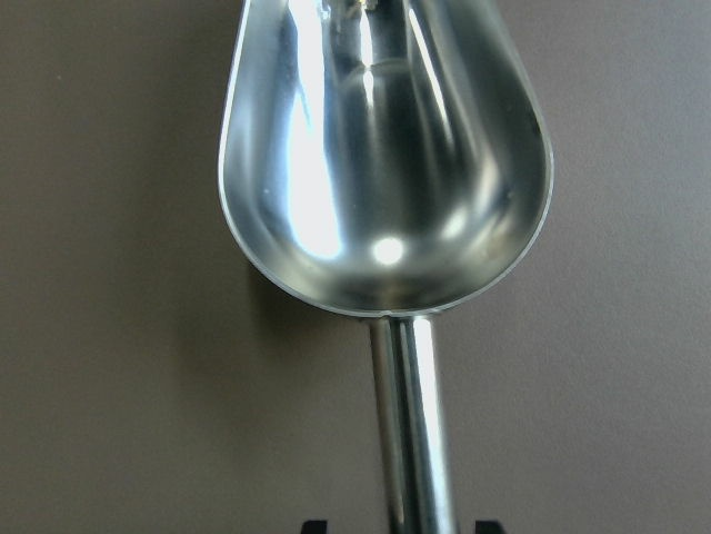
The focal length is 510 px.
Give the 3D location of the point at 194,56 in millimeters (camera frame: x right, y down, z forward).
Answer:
(-61, -79, 193)

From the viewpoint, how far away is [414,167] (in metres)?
0.163

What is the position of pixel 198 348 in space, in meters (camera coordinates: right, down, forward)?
(-0.057, 0.030, 0.184)

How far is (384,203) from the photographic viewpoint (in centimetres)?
16.1

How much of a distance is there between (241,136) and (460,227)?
0.236 feet

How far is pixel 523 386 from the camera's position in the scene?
18.3 cm

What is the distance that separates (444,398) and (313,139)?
10.0cm

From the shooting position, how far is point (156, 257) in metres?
0.187

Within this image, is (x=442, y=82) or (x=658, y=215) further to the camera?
(x=658, y=215)

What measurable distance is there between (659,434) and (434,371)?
0.084m

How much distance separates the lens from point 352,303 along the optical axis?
147 millimetres

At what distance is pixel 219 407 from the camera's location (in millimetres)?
182

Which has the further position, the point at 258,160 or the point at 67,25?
the point at 67,25

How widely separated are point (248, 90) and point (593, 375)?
0.153m

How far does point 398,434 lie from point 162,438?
0.083m

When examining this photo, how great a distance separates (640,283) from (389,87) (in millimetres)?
114

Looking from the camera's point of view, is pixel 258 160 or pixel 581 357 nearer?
pixel 258 160

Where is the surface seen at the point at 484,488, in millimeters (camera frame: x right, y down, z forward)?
(45, 78, 180)

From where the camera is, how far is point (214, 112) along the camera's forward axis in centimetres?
19.1

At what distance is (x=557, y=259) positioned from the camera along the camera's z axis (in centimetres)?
18.7

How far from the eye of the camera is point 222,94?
0.630 ft
